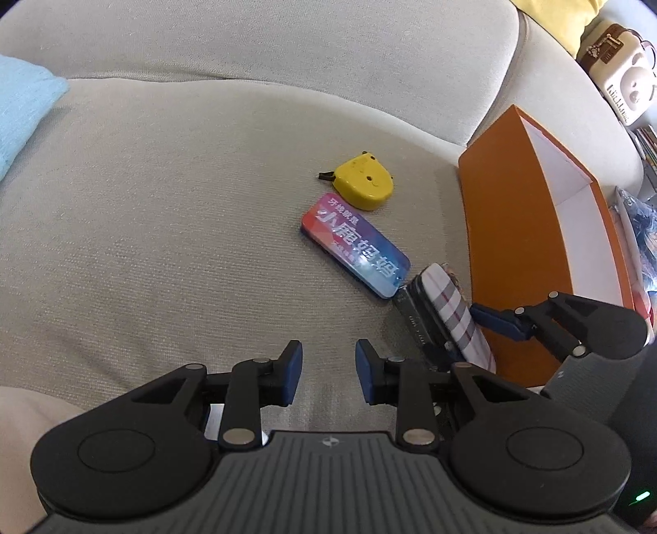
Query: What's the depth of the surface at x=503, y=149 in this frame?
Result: It's roughly 271 mm from the lens.
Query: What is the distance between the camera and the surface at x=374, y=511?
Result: About 40 mm from the camera.
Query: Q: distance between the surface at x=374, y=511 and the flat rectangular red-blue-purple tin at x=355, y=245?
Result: I'd say 198 mm.
